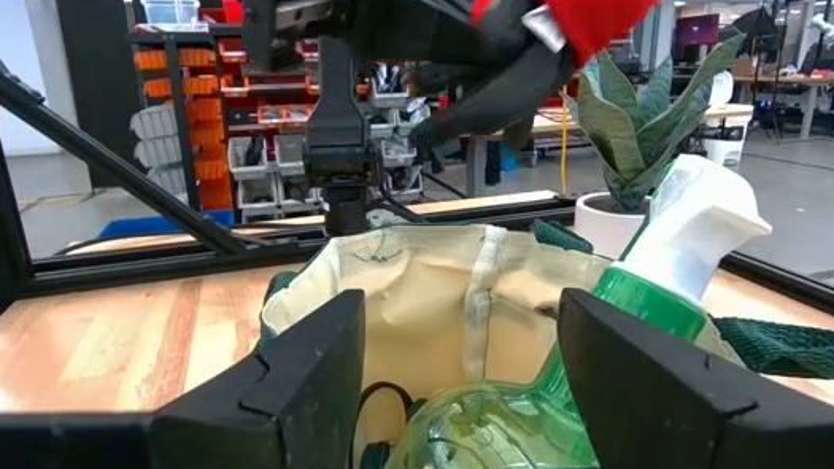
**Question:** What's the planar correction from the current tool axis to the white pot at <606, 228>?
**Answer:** 18.3 centimeters right, then 13.0 centimeters down.

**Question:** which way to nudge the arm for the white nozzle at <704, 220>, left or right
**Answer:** Right.

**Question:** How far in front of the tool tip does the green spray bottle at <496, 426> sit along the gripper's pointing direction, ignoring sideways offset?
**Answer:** 4.3 centimeters.

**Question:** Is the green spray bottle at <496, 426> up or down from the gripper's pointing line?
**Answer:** Down.

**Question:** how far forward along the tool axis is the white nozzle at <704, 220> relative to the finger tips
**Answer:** 6.1 centimeters.

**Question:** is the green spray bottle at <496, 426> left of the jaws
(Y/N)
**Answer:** N.

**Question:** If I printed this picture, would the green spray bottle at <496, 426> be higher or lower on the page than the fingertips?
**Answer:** Lower.

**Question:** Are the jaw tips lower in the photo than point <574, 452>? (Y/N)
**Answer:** N.

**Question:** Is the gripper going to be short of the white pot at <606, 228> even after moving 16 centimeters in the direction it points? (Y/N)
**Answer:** Y.

